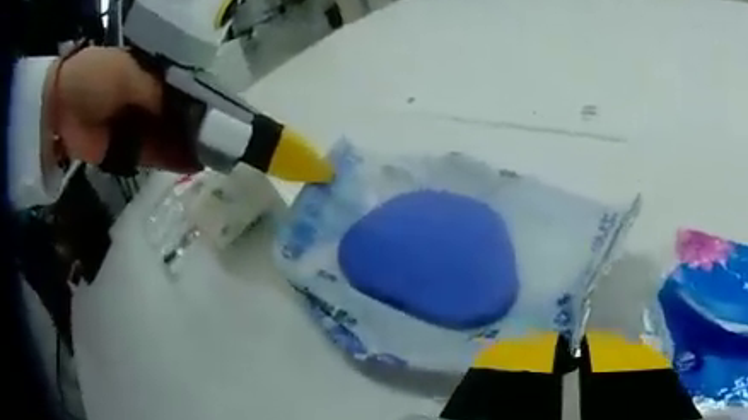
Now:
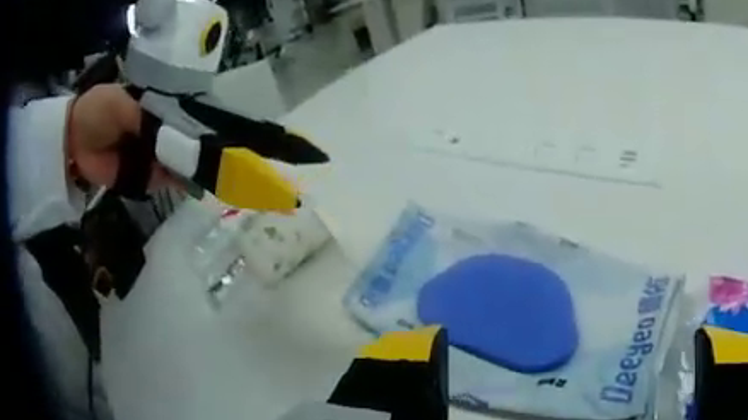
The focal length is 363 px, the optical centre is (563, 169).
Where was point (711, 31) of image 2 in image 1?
[685, 1]
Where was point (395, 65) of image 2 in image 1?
[362, 35]
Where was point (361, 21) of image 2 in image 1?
[332, 0]
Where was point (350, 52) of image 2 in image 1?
[322, 30]
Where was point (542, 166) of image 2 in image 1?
[497, 120]
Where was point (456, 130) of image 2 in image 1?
[418, 92]
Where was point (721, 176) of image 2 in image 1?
[689, 130]
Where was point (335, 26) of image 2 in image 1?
[307, 6]
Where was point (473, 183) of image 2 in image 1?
[425, 138]
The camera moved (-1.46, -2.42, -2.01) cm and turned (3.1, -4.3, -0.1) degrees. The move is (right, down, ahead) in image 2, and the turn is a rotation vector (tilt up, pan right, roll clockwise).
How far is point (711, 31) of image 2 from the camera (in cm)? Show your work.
Match in image 1: (685, 1)
Lens distortion: too large to triangulate
Depth ≈ 67.9 cm
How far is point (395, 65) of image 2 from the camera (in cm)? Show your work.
Match in image 1: (362, 35)
Lens distortion: too large to triangulate
Depth ≈ 71.5 cm
